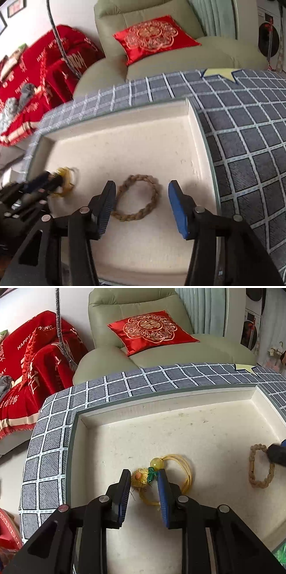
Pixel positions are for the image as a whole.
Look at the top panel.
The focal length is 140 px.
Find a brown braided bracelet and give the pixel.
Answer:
(138, 200)

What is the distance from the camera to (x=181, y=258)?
0.314 ft

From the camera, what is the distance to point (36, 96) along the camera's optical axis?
2.785ft

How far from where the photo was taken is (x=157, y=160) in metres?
0.166

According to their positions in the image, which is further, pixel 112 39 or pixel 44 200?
pixel 112 39

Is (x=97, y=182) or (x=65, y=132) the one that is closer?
(x=97, y=182)

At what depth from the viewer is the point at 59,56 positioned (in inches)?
26.91

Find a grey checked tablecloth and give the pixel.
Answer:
[266, 154]

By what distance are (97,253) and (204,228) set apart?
135 millimetres

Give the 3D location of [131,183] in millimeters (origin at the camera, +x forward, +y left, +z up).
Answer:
(155, 14, -47)

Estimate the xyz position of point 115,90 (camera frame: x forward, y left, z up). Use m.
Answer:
(0.294, 0.063, 0.123)

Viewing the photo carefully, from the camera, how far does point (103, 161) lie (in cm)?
18.6

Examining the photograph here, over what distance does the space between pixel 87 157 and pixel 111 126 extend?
0.064m

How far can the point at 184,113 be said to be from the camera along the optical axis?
0.612 feet

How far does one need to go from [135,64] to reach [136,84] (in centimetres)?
39.9

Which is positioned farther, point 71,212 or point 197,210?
point 71,212

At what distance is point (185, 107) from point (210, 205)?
0.129 meters

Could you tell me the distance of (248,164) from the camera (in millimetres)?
129

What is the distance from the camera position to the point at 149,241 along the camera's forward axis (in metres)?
0.114
